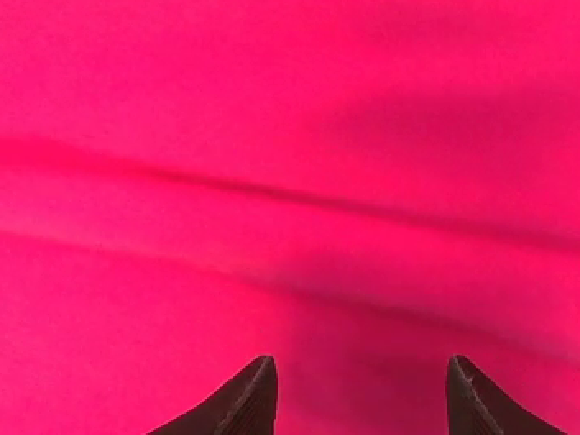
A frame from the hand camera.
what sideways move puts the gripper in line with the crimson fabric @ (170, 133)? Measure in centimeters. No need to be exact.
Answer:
5 centimeters to the left
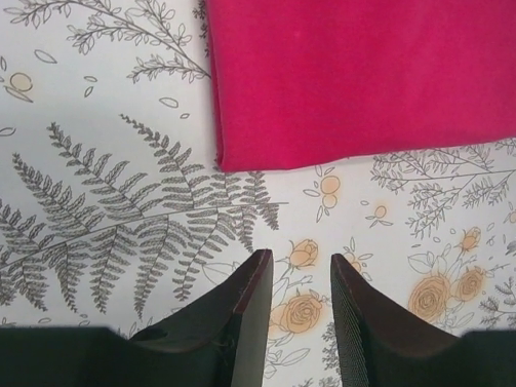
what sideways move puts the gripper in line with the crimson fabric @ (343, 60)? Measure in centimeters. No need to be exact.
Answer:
2 centimeters to the right
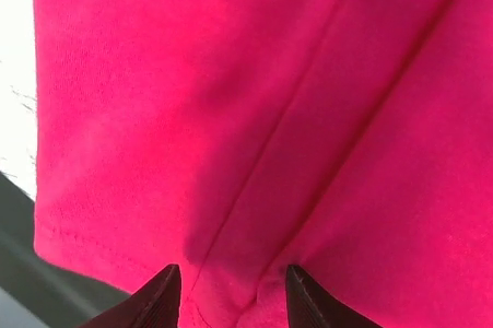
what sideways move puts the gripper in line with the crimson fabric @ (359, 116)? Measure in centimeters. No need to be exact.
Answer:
3 centimeters to the right
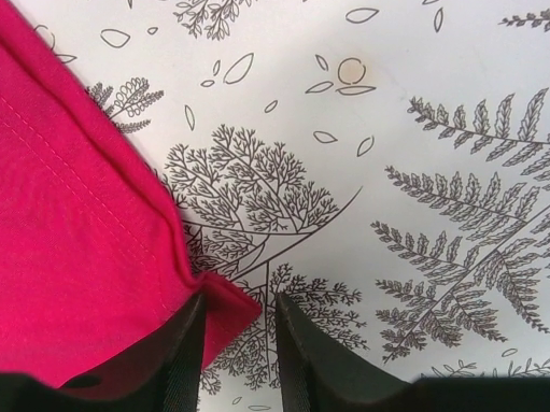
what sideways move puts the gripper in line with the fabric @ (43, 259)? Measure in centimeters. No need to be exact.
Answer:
8 centimeters to the left
